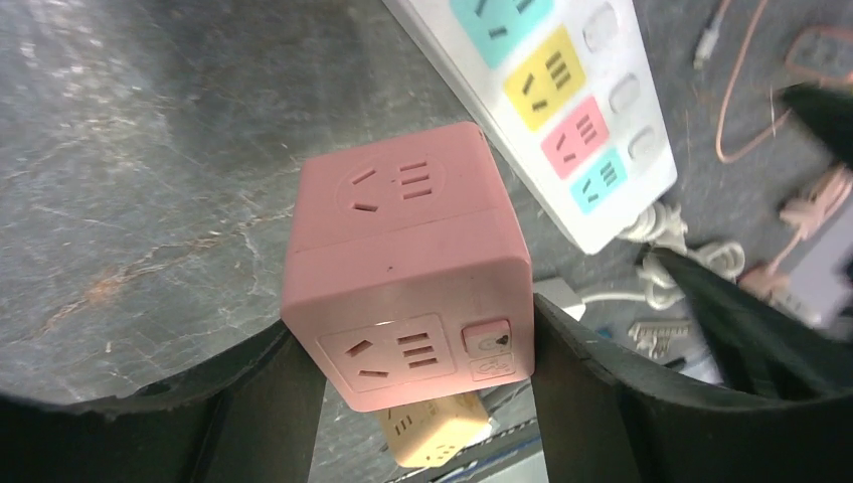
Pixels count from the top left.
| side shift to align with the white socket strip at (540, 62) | Right by 0.05m |
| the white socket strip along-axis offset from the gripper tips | 0.09m |
